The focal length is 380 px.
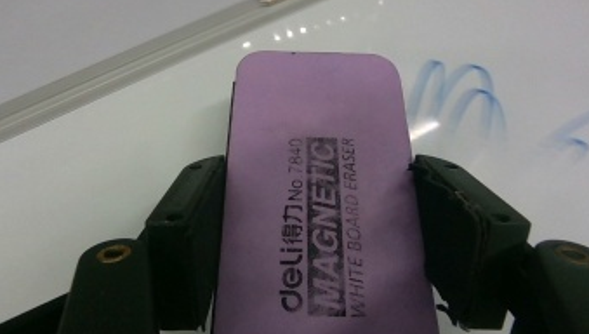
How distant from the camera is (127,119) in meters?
0.146

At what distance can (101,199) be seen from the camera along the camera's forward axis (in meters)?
0.131

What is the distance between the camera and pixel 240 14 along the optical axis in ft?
0.550

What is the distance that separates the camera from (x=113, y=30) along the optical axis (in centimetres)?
18.2

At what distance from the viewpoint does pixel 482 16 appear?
0.165m

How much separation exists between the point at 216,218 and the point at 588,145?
133mm

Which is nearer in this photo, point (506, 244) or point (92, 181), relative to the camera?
point (506, 244)

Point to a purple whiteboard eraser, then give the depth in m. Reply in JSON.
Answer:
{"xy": [318, 216], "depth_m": 0.085}

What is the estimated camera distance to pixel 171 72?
0.155 meters

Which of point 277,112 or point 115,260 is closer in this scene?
point 115,260

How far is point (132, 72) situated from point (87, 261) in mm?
113

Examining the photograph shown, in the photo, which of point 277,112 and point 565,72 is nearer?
point 277,112

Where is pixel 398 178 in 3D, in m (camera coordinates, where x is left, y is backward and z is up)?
(-0.025, -0.091, -0.003)

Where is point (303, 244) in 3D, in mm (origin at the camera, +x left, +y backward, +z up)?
(-2, -82, -17)

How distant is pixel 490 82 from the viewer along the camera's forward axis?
14.9cm

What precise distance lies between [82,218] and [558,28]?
201 millimetres

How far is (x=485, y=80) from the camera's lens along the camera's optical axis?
14.9cm

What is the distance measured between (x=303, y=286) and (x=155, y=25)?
0.156m
